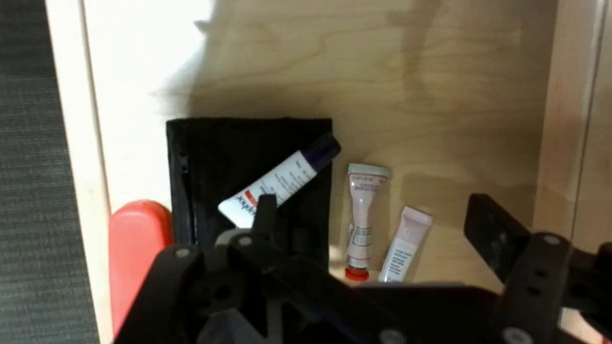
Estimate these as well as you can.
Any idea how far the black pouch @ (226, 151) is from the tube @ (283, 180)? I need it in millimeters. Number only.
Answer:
39
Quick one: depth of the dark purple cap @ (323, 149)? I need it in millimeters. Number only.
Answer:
213
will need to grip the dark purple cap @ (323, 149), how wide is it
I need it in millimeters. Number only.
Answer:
22
